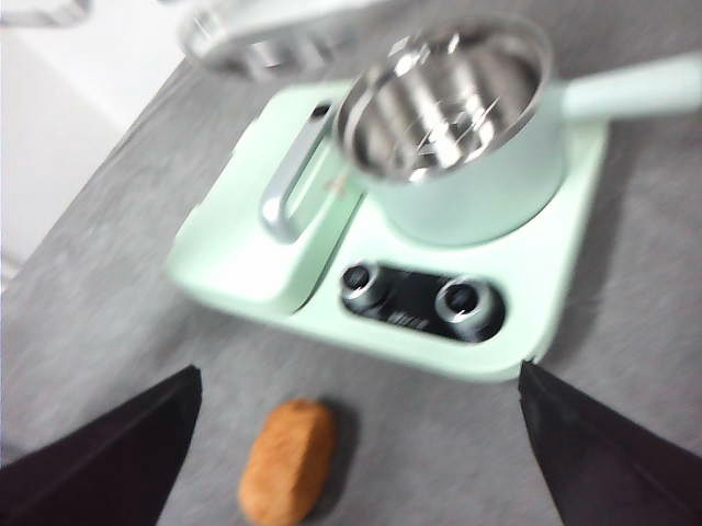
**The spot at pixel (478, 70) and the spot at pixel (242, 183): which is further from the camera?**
The spot at pixel (242, 183) is deeper.

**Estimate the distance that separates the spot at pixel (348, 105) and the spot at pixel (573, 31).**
I'd say 29.9 centimetres.

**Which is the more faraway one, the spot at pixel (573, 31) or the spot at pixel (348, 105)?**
Looks like the spot at pixel (573, 31).

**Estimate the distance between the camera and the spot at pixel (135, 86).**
120.9 centimetres from the camera.

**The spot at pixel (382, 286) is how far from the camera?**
About 36.9 centimetres from the camera.

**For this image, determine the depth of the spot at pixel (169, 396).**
Around 10.4 centimetres.

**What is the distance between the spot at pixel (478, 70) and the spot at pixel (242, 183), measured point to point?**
About 24.9 centimetres apart.

